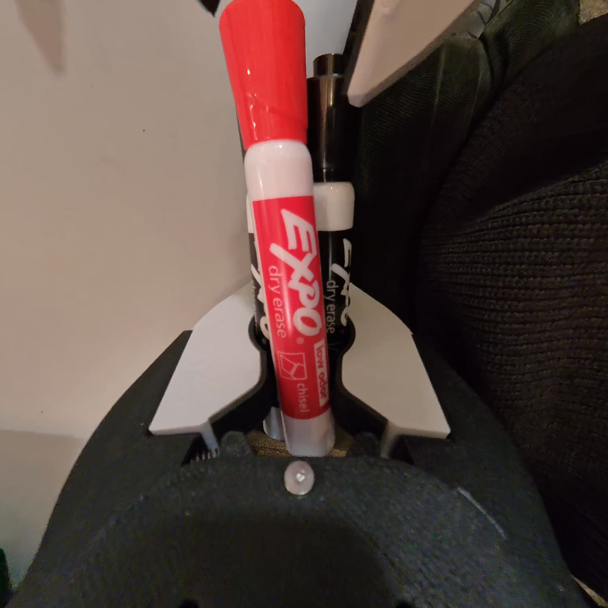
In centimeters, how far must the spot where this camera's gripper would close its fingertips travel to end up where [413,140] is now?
15.4

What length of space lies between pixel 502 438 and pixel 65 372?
0.203 meters

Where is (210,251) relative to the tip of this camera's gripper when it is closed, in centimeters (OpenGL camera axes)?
(-5.2, 2.1, 0.0)

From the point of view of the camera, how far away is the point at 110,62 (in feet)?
0.402

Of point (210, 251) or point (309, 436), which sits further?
point (210, 251)

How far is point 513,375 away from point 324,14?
0.219m

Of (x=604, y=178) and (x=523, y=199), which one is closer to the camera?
(x=604, y=178)

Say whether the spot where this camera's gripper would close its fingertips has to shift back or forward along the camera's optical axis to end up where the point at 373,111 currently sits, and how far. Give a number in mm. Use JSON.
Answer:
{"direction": "forward", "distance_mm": 47}

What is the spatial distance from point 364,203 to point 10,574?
1.146ft

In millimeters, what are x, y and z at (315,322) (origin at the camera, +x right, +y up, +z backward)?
(3, -5, -72)

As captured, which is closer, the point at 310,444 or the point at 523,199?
the point at 310,444

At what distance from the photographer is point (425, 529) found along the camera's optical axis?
0.044 metres

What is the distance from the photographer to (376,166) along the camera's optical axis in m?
0.199

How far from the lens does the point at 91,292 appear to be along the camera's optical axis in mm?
140

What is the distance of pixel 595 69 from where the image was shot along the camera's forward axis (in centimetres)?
14.4

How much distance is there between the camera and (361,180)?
20.0 centimetres

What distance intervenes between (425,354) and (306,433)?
0.154ft

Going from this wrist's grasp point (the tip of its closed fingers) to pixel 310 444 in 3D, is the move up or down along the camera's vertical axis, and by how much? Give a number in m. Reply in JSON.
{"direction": "down", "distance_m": 0.055}

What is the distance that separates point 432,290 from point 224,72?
0.177 m

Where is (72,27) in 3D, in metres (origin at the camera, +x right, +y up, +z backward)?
(-0.107, 0.128, -0.118)

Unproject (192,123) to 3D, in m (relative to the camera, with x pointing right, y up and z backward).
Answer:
(-0.058, 0.093, -0.132)

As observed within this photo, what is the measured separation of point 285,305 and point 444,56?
0.254 metres

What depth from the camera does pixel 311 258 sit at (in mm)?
67

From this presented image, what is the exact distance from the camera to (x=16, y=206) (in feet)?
0.422

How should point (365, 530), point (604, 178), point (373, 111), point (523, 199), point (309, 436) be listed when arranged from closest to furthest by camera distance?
1. point (365, 530)
2. point (309, 436)
3. point (604, 178)
4. point (523, 199)
5. point (373, 111)

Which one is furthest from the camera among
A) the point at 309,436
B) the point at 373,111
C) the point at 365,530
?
the point at 373,111

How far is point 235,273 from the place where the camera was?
0.148 meters
